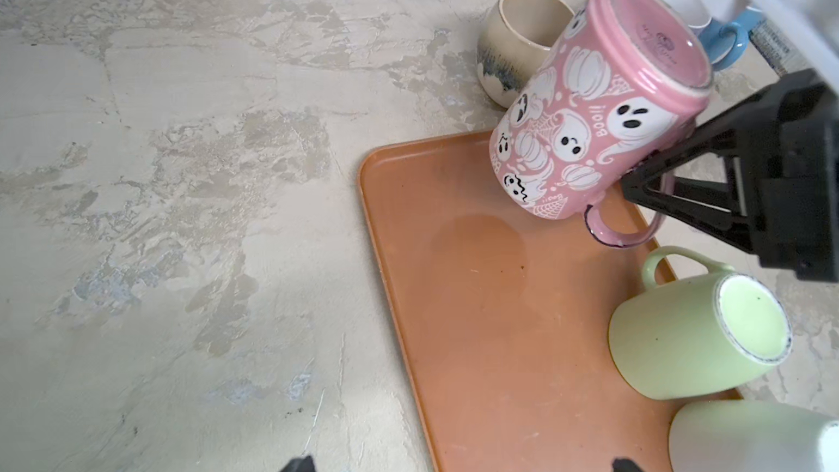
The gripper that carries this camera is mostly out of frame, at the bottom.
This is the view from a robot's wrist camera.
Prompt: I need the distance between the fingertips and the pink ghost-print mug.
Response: 16.7 cm

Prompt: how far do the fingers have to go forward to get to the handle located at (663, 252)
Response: 22.6 cm

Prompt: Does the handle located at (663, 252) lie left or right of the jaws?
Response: right

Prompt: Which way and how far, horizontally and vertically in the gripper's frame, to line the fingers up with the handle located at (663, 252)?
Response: right 18.6 cm, down 7.3 cm

